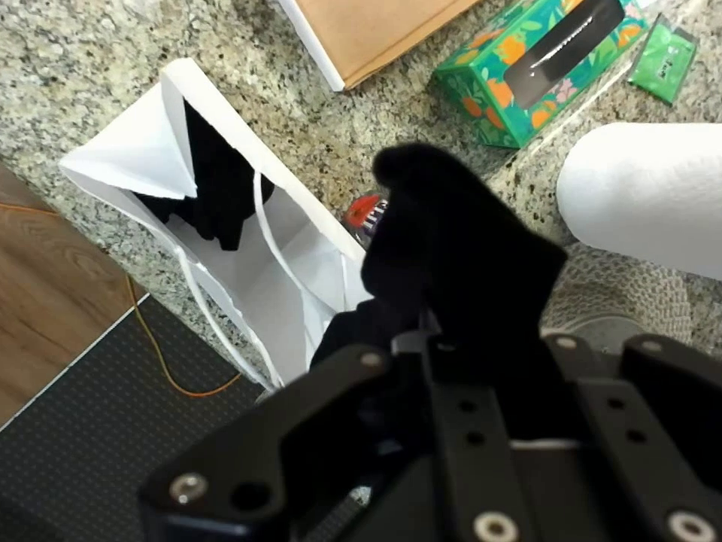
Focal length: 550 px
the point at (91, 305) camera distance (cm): 146.2
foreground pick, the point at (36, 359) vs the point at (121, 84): point at (121, 84)
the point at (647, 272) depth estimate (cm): 74.4
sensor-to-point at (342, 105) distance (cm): 66.8
